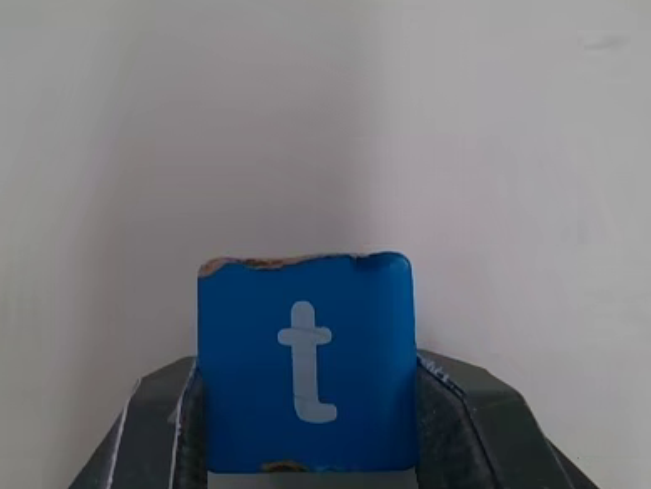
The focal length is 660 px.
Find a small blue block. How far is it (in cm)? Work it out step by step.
Pixel: (307, 342)
Edge pixels: (200, 364), (415, 361)
Size in pixels = √((415 − 200)² + (364 − 361)²) = 215 px
True size ≈ 3.0 cm
Depth = focal length × true size ÷ size in pixels = 660 × 3.0 ÷ 215 = 9.2 cm
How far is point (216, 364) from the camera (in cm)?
9.5
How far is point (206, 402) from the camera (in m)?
0.094
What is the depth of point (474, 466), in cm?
6.9
